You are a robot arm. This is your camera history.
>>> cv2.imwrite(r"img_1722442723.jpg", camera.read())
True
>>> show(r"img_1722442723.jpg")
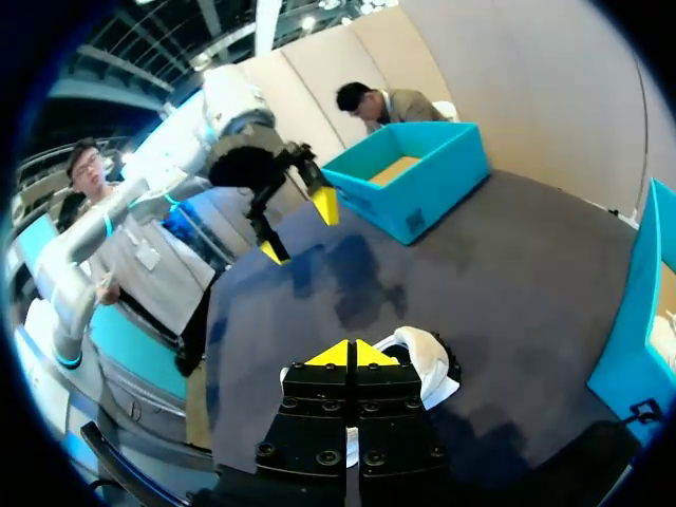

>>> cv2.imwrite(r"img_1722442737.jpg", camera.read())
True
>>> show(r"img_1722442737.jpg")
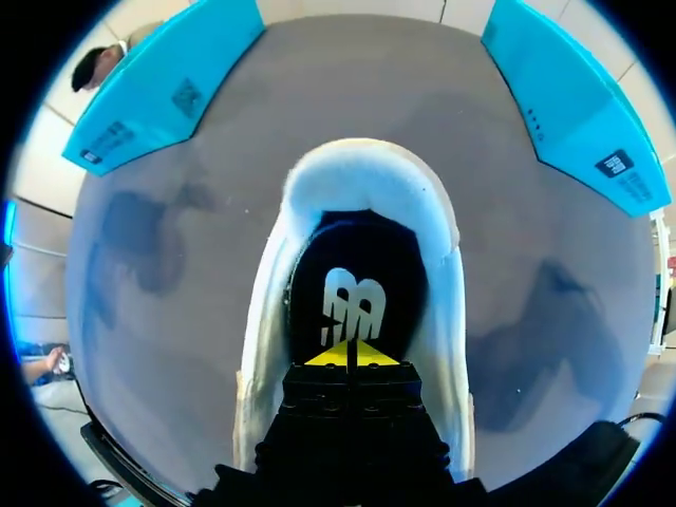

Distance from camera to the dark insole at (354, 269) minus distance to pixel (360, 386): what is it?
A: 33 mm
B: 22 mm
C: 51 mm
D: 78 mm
B
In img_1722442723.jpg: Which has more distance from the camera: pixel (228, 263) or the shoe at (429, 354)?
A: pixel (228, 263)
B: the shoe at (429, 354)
A
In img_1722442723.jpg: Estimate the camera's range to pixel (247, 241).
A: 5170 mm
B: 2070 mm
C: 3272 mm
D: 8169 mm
B
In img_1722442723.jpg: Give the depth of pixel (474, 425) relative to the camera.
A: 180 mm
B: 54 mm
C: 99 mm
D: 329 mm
A
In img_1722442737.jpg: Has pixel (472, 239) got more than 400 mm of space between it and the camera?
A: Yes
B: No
B
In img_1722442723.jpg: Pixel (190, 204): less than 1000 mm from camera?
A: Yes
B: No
B
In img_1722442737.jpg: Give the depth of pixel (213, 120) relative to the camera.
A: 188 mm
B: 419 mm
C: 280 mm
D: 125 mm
A
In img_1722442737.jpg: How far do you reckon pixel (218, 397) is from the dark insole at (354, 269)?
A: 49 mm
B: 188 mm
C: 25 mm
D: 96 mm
B
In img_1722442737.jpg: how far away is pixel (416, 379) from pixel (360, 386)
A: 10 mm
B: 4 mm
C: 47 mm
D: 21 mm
D
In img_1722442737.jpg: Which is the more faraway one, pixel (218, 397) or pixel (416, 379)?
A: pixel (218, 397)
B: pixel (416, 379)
A
